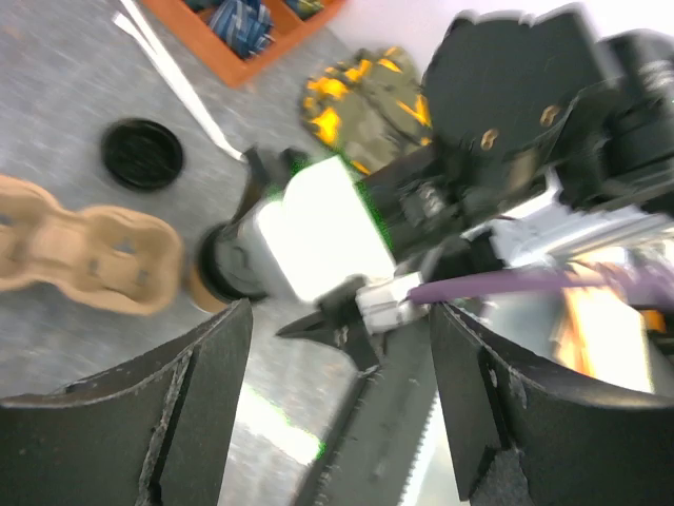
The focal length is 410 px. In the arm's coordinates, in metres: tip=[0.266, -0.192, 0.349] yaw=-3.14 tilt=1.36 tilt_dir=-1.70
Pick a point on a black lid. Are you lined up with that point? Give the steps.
Black lid: pixel (141, 152)
Where the gripper would land if lowered vertically: (166, 398)
Offset right in the image ~ -0.076 m
Offset up in the image ~ 0.267 m
Image right, in the arm's axes = (cos(yaw), sin(yaw)) = (cos(-3.14), sin(-3.14)) = (-1.000, -0.002)
Image up, in the arm's axes = (-sin(yaw), cos(yaw)) = (0.002, -1.000)
Move = offset right * image right + offset up * image up = -0.076 * (-1.000, -0.002) + 0.267 * (0.002, -1.000) = (0.077, -0.267) m
Target = tip + move = (0.266, -0.192) + (0.077, -0.267) = (0.343, -0.459) m
Distance to move = sqrt(0.077**2 + (-0.267)**2) = 0.278 m
Lined up (within 0.02 m)? 0.278 >= 0.02, so no
